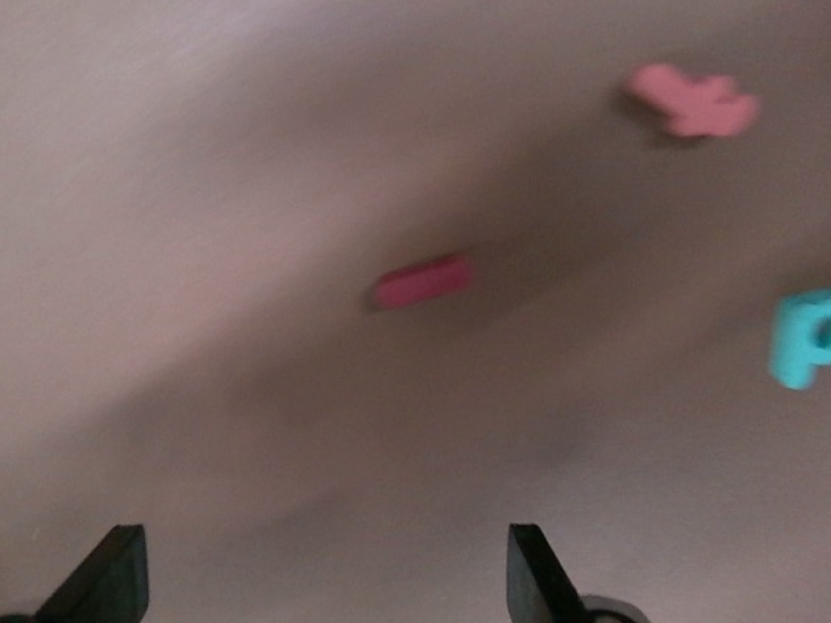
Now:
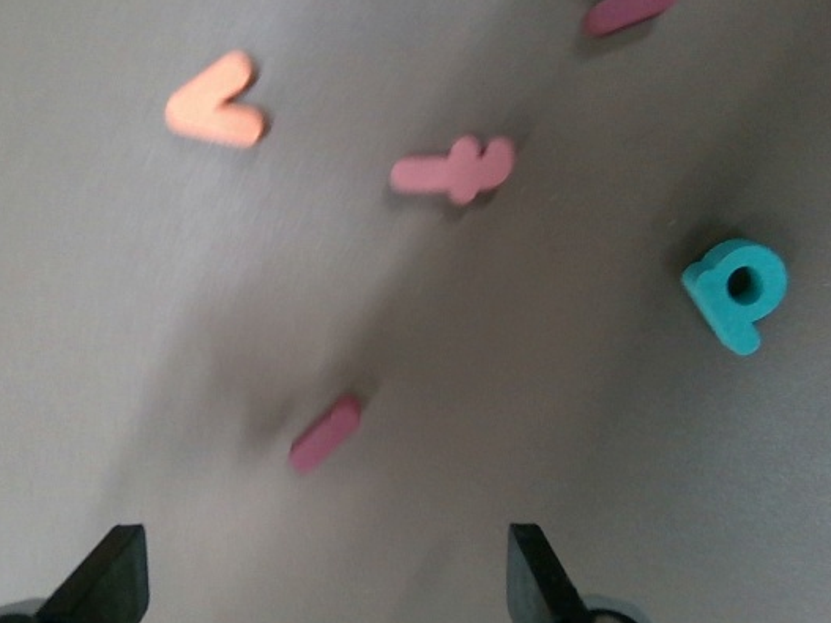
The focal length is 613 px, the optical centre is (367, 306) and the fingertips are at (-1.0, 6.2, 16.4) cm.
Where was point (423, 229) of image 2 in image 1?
[624, 140]
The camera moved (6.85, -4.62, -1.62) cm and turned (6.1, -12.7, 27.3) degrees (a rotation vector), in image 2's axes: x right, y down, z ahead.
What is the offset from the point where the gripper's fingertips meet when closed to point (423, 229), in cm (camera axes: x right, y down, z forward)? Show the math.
Same point in image 1: (624, 140)
Lens distortion: small
Corrected for the turn = (624, 140) rotated by (-6.1, 12.7, -27.3) degrees = (681, 54)
Shift in x = 681 - 423 = 258 px
Pixels from centre = 681 - 367 = 314 px
Depth = (focal length * move right - pixels from centre * move ahead) / shift = (613 * 6.85 - 314 * (-1.62)) / 258 = (4199.05 - (-508.68)) / 258 = 4707.73 / 258 = 18.2 cm
Right of the camera = (x - centre x) * depth / focal length = (423 - 367) * 18.2 / 613 = 1.7 cm
Down from the camera = (y - centre y) * depth / focal length = (229 - 306) * 18.2 / 613 = -2.3 cm
From the fingertips = (right, down, depth) - fingertips = (1.7, -2.3, 18.2) - (-1.0, 6.2, 16.4) = (2.7, -8.5, 1.8) cm
Between the fingers? no
